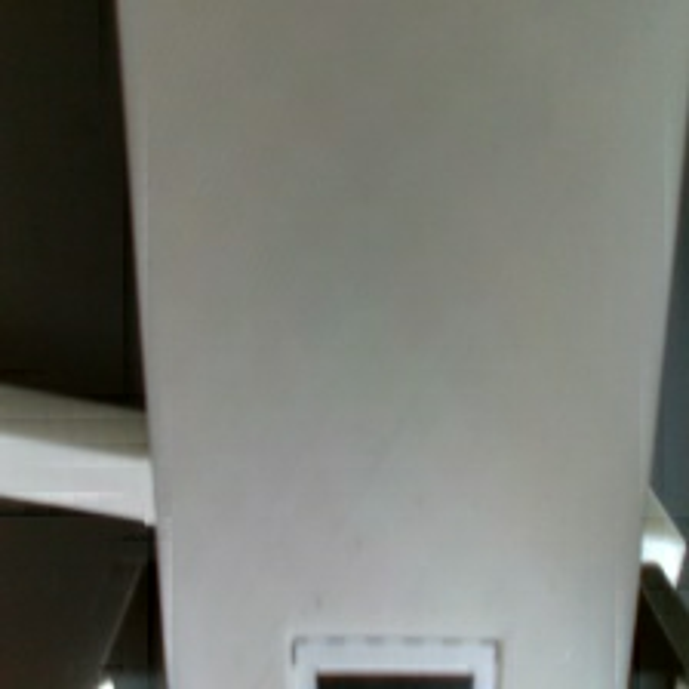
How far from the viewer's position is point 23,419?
24.9 cm

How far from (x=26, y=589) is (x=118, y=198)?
0.494 ft

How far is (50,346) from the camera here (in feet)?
0.85

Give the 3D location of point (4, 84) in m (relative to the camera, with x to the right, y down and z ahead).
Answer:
(-0.166, -0.069, 0.233)

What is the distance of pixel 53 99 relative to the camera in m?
0.23

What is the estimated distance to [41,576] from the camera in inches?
11.27

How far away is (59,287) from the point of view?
0.25 meters

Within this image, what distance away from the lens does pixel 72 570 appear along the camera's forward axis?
11.26 inches

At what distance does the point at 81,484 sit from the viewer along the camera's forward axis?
244mm

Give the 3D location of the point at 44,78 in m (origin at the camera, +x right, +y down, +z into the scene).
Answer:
(-0.146, -0.070, 0.233)

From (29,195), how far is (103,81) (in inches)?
2.02

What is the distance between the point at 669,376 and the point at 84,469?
31.8 cm

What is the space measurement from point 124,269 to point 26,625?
0.481 feet

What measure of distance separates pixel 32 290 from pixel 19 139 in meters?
0.04

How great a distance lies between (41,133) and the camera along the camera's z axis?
0.781 feet

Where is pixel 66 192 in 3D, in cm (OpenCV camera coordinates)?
(-14.1, -4.1, 24.3)

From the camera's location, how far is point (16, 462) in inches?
9.59
